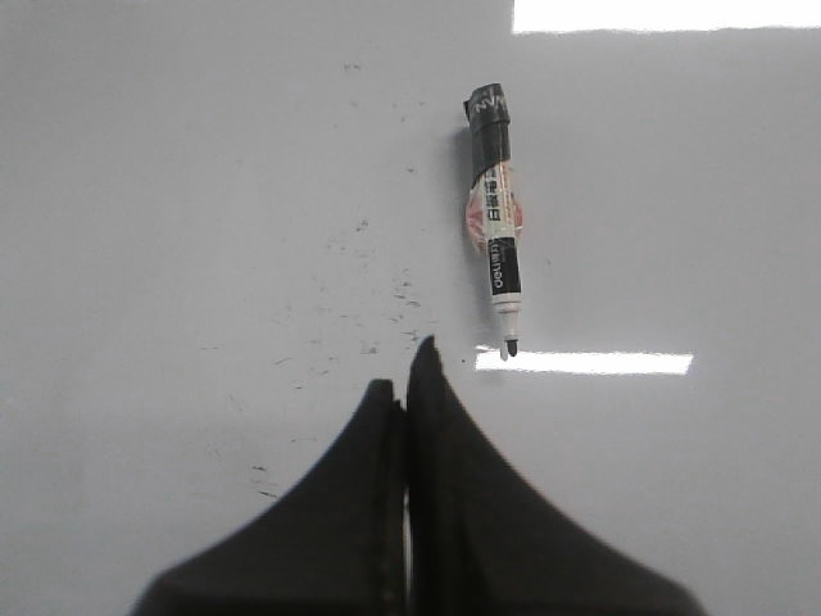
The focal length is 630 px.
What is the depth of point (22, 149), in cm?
35.7
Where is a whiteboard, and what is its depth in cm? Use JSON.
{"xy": [191, 191], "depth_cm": 34.9}
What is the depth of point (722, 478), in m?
0.311
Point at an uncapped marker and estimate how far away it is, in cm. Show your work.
Position in the image: (494, 218)
Opposite edges: (477, 89), (511, 355)
Size in the image = √((511 - 477)² + (355 - 89)²) = 268 px
True size ≈ 13.6 cm
Distance = focal length × true size / size in the image = 630 × 13.6 / 268 = 32.0 cm
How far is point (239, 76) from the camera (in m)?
0.360
